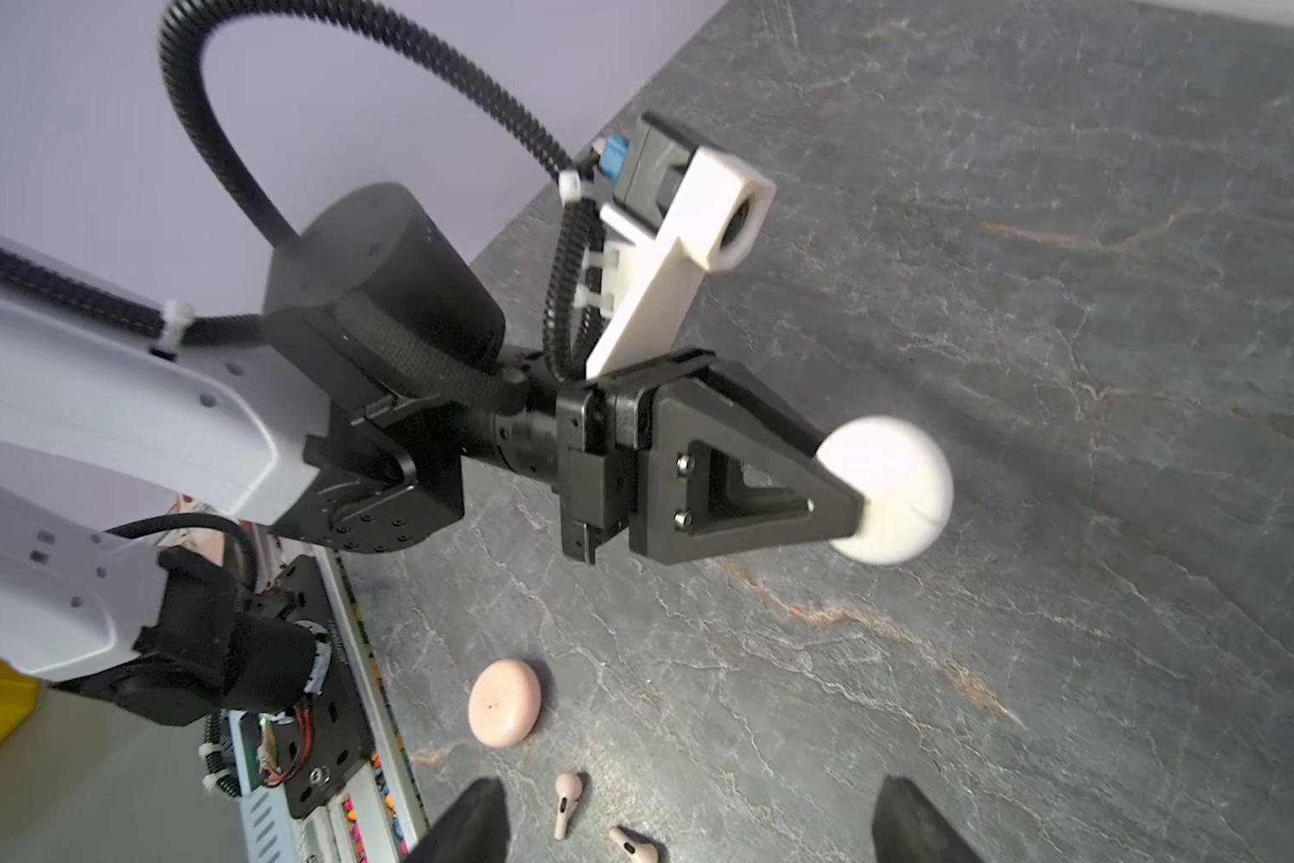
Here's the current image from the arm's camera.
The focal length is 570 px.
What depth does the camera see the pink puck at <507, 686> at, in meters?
0.356 m
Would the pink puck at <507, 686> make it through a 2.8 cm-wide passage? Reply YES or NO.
NO
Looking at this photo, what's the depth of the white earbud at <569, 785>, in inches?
12.9 in
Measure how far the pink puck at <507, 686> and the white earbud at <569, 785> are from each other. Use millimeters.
69 mm
